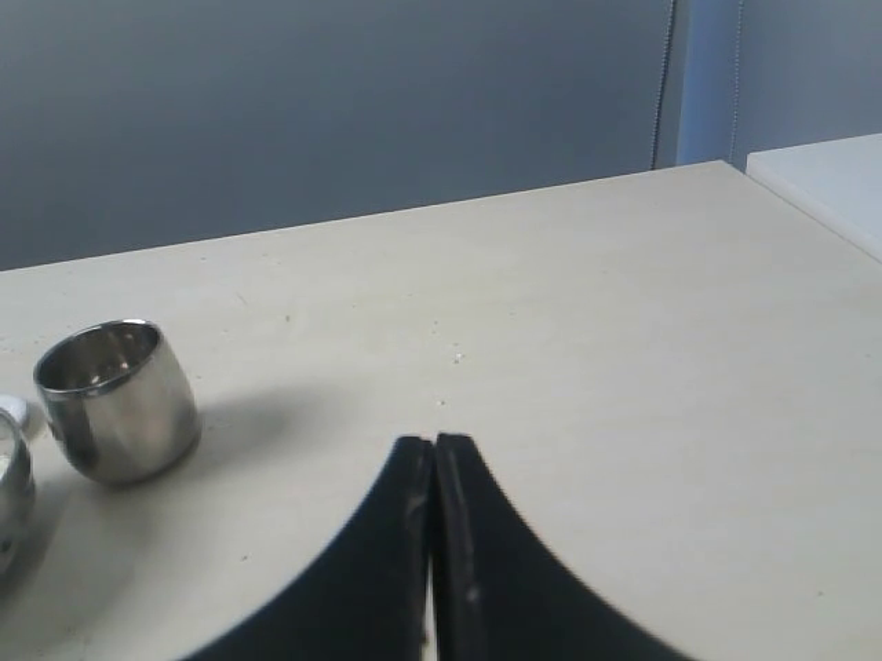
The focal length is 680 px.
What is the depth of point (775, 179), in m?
0.63
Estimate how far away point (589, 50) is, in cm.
89.0
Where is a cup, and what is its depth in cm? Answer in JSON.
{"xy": [112, 382], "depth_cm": 35.2}
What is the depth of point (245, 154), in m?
0.88
